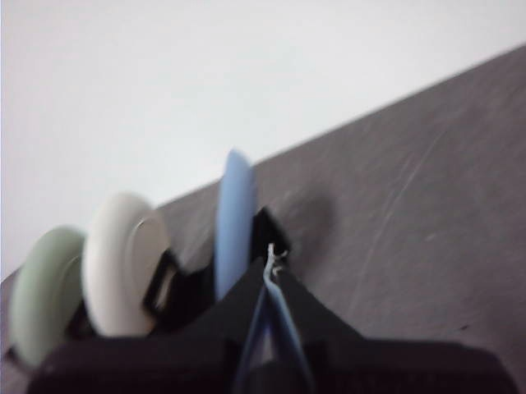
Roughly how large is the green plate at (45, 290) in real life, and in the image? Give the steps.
Actual span ≈ 17.8 cm
Edge pixels: (30, 366), (63, 226)
Span in the image = sqrt((63 - 30)^2 + (366 - 226)^2) = 144 px
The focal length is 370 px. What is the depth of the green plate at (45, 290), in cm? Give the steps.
Distance from the camera = focal length * actual span / span in the image = 370 * 17.8 / 144 = 45.7 cm
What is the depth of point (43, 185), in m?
0.901
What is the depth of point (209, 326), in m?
0.083
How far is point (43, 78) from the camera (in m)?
0.762
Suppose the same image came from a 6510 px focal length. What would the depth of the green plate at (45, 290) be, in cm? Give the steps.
Distance from the camera = focal length * actual span / span in the image = 6510 * 17.8 / 144 = 804.7 cm
